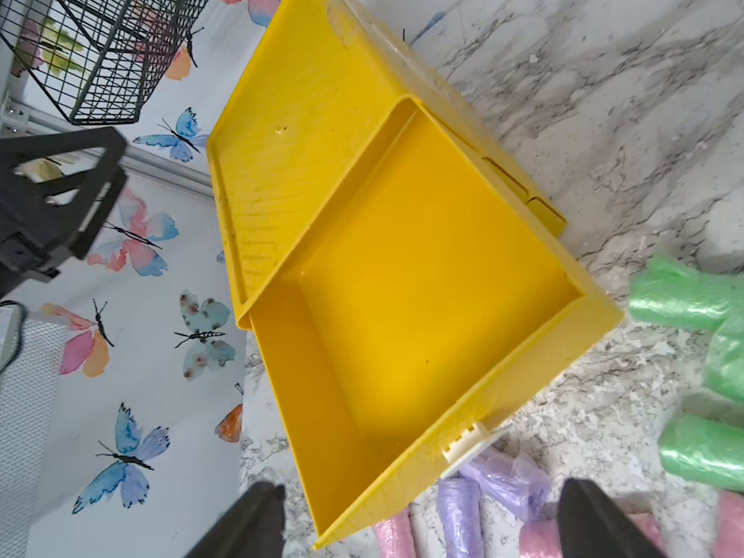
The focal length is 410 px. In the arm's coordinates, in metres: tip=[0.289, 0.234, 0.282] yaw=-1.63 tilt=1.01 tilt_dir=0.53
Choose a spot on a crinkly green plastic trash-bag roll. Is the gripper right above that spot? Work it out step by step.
Crinkly green plastic trash-bag roll: pixel (683, 297)
Spot straight below the gripper: (659, 452)
Gap right in the image ≈ 0.029 m
Gap up in the image ≈ 0.093 m
Image right, in the arm's axes = (cos(yaw), sin(yaw)) = (cos(-1.63), sin(-1.63)) = (-0.059, -0.998)
Image up, in the arm's axes = (-sin(yaw), cos(yaw)) = (0.998, -0.059)
Move = gap right × image right + gap up × image up = 0.029 × (-0.059, -0.998) + 0.093 × (0.998, -0.059) = (0.091, -0.034) m
New position = tip + move = (0.289, 0.234) + (0.091, -0.034) = (0.380, 0.200) m
Length of the move = √(0.091² + (-0.034)²) = 0.097 m
Lined up (within 0.02 m)? 0.097 ≥ 0.02, so no
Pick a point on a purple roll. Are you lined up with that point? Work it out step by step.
Purple roll: pixel (511, 479)
Spot straight below the gripper: (659, 452)
Gap right in the image ≈ -0.108 m
Gap up in the image ≈ -0.023 m
Image right, in the arm's axes = (cos(yaw), sin(yaw)) = (cos(-1.63), sin(-1.63)) = (-0.059, -0.998)
Image up, in the arm's axes = (-sin(yaw), cos(yaw)) = (0.998, -0.059)
Move = gap right × image right + gap up × image up = -0.108 × (-0.059, -0.998) + (-0.023) × (0.998, -0.059) = (-0.017, 0.109) m
New position = tip + move = (0.289, 0.234) + (-0.017, 0.109) = (0.272, 0.343) m
Length of the move = √((-0.017)² + 0.109²) = 0.110 m
Lined up (within 0.02 m)? 0.110 ≥ 0.02, so no
